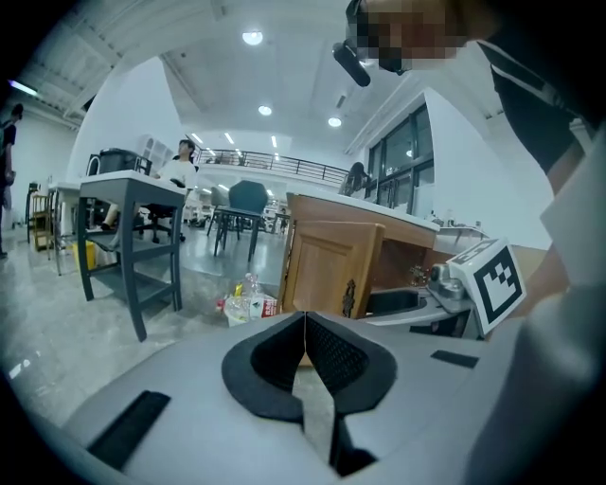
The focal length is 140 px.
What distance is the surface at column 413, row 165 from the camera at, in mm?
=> I'd estimate 2943 millimetres.
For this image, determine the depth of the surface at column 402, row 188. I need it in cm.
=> Maybe 348.7 centimetres.
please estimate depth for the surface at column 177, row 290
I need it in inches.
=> Roughly 27.0 inches from the viewpoint.
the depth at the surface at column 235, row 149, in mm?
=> The depth is 5683 millimetres.
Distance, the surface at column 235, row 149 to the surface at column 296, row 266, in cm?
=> I get 752.9 centimetres.
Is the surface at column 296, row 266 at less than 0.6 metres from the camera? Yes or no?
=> yes
